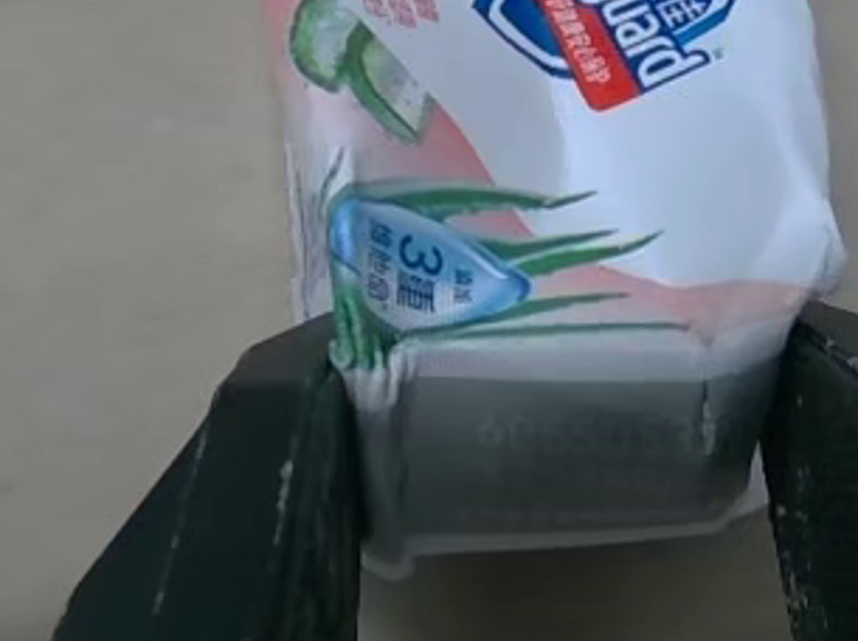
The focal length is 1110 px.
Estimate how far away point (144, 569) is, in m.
0.062
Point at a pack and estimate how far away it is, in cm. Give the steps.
Pixel: (521, 94)
Opposite edges: (286, 125), (814, 29)
Apparent size = √((814 - 286)² + (125 - 29)²) = 537 px
Physical size ≈ 4.8 cm
Depth = focal length · physical size / apparent size = 1110 · 4.8 / 537 = 9.9 cm
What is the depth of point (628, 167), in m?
0.090
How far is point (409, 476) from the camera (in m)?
0.086
